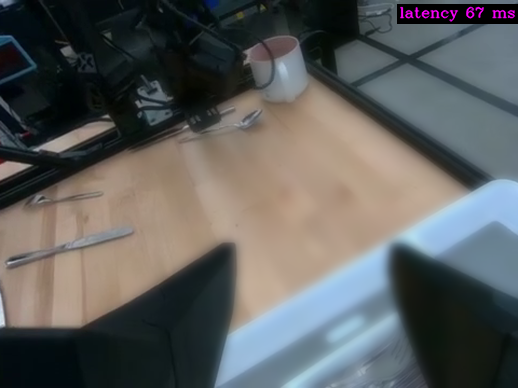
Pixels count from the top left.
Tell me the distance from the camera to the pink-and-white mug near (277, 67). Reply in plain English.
0.596 meters from the camera.
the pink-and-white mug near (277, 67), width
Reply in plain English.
It measures about 0.098 meters.
